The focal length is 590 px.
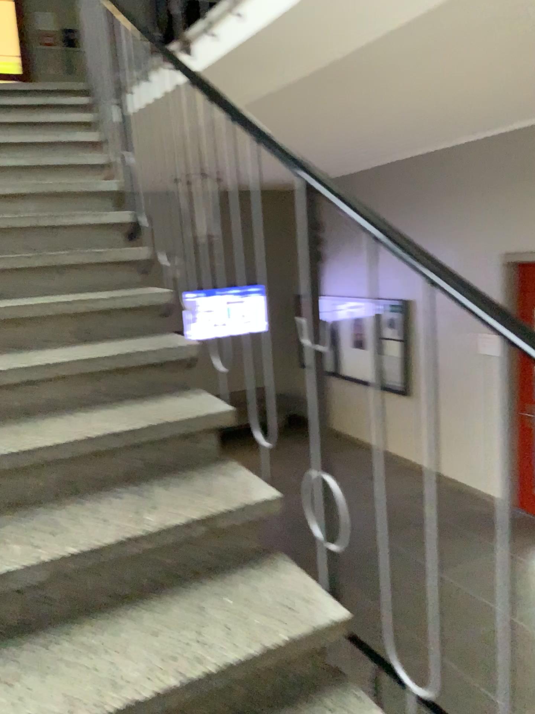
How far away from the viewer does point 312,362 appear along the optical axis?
129 cm

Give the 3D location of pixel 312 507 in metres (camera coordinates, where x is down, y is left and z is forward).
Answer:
(0.36, -0.10, 1.36)

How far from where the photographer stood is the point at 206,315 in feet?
5.88

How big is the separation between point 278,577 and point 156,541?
0.30 meters

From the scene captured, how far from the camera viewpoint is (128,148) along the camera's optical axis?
109 inches

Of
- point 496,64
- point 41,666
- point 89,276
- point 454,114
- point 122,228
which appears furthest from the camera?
point 454,114

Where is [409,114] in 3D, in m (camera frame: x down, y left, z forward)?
(-1.59, -0.97, 4.02)

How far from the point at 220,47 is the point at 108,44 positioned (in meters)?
0.56

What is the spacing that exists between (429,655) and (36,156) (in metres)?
3.01

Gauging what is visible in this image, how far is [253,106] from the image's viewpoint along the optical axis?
143 inches

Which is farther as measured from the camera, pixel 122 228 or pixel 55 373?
pixel 122 228

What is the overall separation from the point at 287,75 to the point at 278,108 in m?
0.60

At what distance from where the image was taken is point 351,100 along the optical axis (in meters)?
3.57

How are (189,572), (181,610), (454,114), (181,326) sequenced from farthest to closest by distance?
(454,114) → (181,326) → (189,572) → (181,610)

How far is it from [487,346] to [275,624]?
746 mm

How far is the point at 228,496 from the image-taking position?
150 cm

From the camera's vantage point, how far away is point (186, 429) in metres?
1.69

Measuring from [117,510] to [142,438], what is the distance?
0.82 ft

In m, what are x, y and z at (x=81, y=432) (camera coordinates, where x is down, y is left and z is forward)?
(0.22, 0.49, 1.59)

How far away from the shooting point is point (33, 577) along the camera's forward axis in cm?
127

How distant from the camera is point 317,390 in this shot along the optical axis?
1.31 metres

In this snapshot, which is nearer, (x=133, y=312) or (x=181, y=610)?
(x=181, y=610)
